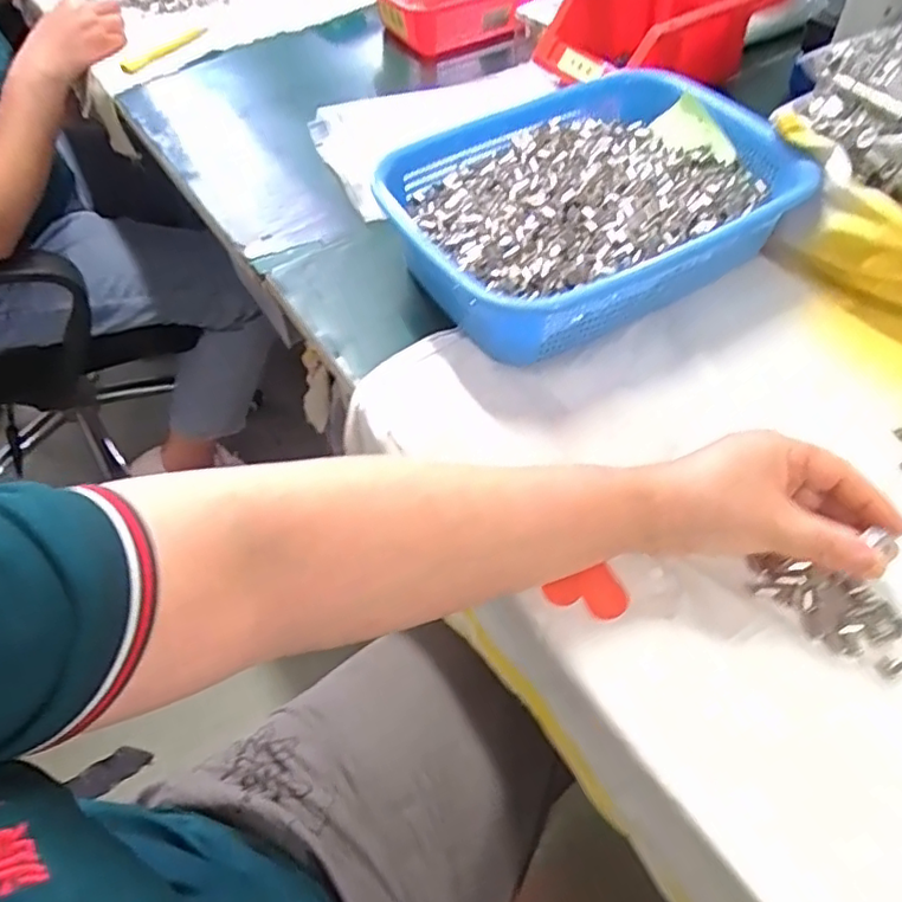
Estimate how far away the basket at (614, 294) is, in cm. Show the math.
Edges: (417, 280), (767, 122)
True size ≈ 28.6 cm
Apparent size = √((767 - 417)² + (280 - 122)²) = 384 px
Focal length ≈ 690 px
Distance from the camera = focal length × true size / apparent size = 690 × 28.6 / 384 = 51.4 cm
